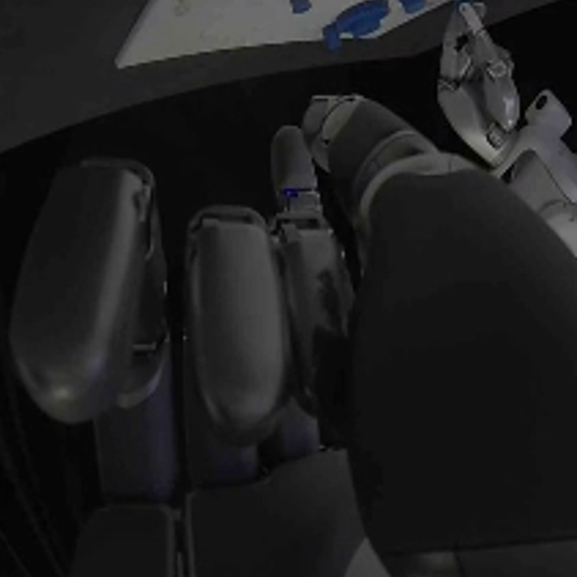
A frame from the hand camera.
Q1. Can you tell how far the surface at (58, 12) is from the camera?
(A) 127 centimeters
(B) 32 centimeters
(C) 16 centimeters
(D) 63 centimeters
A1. (C) 16 centimeters

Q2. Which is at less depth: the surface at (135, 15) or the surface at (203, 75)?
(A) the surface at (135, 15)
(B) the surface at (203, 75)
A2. (A) the surface at (135, 15)

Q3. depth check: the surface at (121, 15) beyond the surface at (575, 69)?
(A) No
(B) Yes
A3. (A) No

